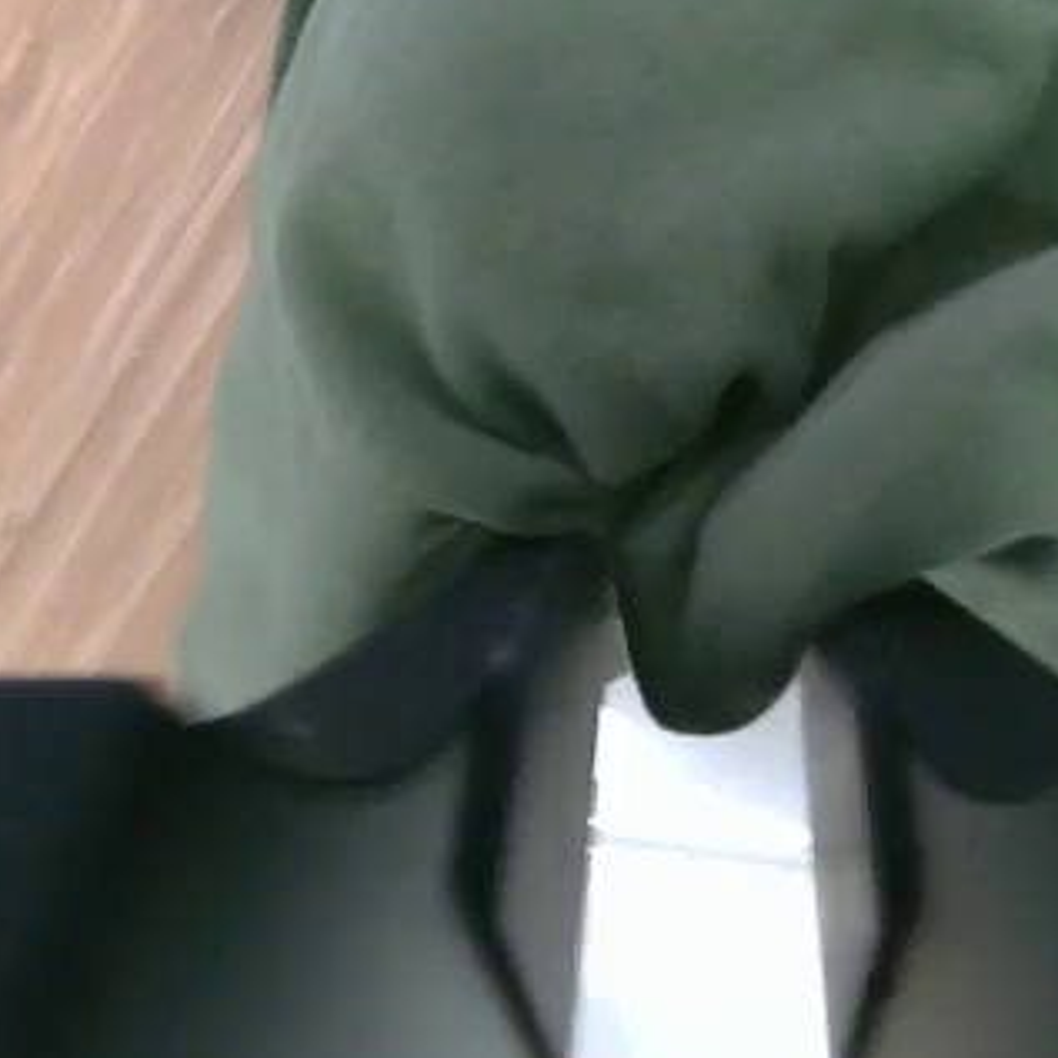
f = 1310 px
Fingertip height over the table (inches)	3.3
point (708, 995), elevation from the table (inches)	1.3
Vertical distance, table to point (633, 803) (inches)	1.4
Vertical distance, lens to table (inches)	8.9
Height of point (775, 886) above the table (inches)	1.2
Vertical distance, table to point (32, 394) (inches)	0.0
